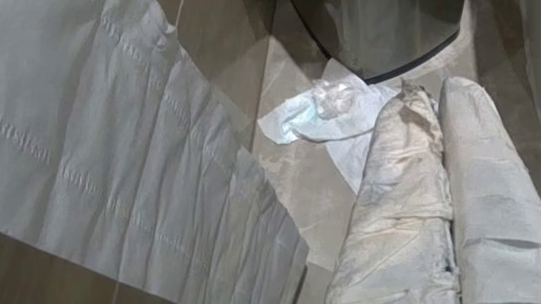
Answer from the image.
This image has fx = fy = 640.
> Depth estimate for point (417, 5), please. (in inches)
It's about 25.4 in away.
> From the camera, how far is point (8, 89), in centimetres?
16.9 cm, roughly.
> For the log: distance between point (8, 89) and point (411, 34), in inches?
Around 23.1 in.
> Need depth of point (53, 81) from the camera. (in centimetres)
Approximately 18.6 cm.
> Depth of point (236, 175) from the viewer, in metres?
The depth is 0.368 m.
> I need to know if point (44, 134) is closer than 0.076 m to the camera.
no
